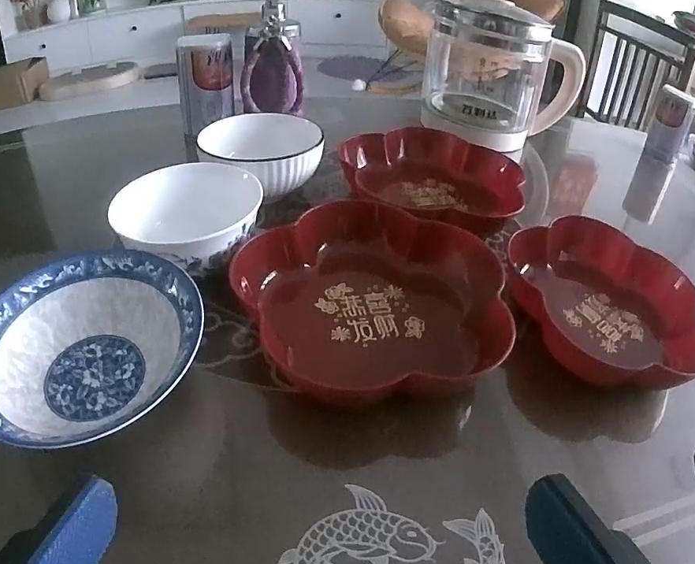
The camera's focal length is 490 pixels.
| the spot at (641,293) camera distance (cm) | 38 |
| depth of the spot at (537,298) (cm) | 31 |
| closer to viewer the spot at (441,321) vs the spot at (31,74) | spot at (441,321) |
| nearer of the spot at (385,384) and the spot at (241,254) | spot at (385,384) |
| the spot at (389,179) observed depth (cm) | 48 |
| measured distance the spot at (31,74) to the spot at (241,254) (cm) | 287 |
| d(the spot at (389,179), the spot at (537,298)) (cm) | 22 |
